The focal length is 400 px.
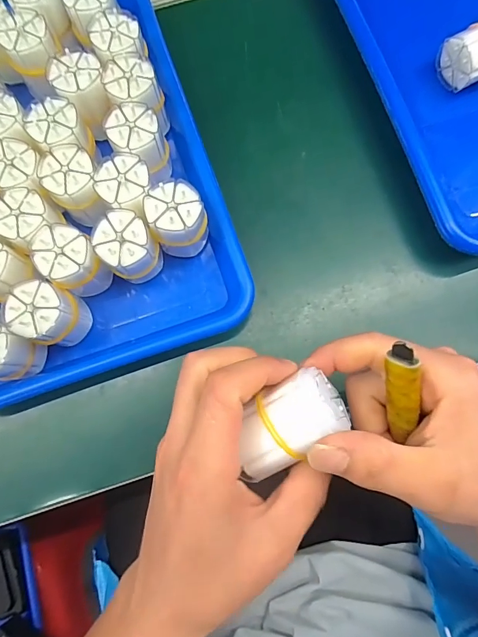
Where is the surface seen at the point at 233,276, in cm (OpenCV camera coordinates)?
(-0.4, -3.2, 30.3)

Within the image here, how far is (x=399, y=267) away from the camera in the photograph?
0.326 m

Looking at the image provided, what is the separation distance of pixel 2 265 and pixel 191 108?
190 mm

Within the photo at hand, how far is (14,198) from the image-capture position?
274 mm

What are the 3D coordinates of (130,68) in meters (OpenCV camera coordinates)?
(-0.079, -0.182, 0.291)

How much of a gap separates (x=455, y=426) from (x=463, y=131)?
312 mm

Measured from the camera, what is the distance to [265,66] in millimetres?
363

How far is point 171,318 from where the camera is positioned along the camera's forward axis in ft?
1.044

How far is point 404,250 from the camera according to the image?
328 millimetres

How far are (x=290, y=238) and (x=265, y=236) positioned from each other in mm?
21

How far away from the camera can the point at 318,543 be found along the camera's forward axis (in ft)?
1.249

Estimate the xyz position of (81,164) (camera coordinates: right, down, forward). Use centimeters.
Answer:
(-10.9, -10.7, 27.9)

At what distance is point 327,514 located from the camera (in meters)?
0.395

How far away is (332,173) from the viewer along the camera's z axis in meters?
0.342

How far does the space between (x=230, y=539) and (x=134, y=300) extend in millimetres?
196

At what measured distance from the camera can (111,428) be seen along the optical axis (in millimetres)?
309

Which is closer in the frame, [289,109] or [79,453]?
[79,453]

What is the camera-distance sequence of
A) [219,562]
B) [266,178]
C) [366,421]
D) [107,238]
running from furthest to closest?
[266,178]
[107,238]
[366,421]
[219,562]

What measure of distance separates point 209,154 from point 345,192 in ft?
0.384

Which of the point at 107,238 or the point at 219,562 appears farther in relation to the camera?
the point at 107,238

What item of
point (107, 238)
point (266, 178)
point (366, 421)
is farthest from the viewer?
point (266, 178)

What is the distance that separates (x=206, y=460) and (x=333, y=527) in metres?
0.274

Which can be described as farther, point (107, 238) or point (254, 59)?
point (254, 59)
